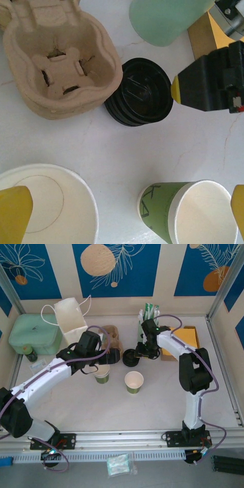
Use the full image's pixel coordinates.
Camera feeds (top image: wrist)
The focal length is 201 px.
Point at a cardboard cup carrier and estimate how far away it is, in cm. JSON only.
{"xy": [59, 61], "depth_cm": 23.6}
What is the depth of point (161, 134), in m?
0.335
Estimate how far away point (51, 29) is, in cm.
20.7
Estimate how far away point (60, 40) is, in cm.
22.4
